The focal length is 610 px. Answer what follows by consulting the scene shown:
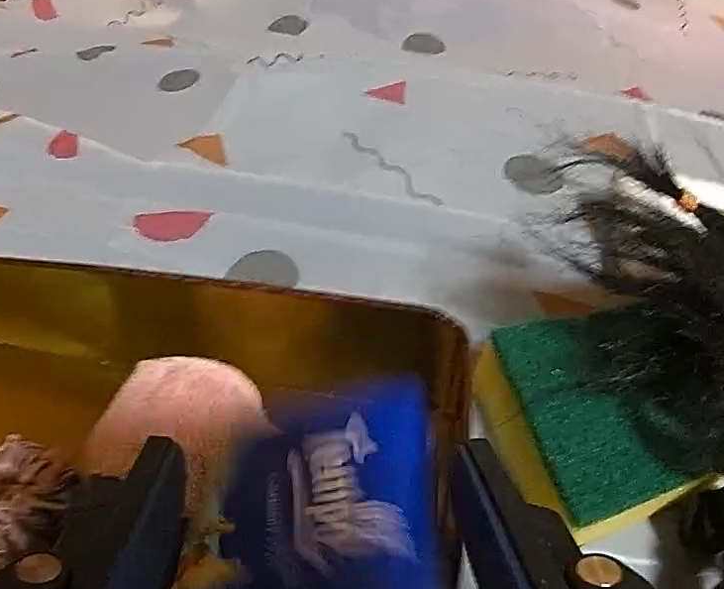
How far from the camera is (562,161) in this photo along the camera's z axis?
0.972 feet

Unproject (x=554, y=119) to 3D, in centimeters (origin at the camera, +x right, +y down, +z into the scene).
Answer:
(11.0, -9.8, 32.3)

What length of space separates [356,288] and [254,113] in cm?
14.1

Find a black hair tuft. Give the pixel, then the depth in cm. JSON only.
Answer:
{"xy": [687, 311], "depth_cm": 15.1}

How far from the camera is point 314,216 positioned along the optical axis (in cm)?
26.9

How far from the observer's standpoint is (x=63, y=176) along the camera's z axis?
0.293 metres

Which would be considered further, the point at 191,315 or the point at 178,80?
the point at 178,80

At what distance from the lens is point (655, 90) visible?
37.4cm

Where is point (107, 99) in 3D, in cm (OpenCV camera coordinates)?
(-15.9, -12.4, 34.8)

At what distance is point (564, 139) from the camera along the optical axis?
309mm

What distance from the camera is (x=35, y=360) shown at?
0.722 feet

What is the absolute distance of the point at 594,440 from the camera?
0.165 meters

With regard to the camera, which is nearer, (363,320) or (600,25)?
(363,320)

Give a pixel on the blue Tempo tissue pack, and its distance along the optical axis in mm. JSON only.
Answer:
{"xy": [331, 521], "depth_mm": 95}

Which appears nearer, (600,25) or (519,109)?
(519,109)

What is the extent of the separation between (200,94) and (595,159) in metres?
0.229

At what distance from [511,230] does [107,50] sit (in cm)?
32.5

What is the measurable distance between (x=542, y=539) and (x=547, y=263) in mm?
177

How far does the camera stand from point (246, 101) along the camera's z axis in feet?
1.100

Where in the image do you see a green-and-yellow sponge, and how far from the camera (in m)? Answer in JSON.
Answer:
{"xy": [577, 431], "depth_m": 0.167}
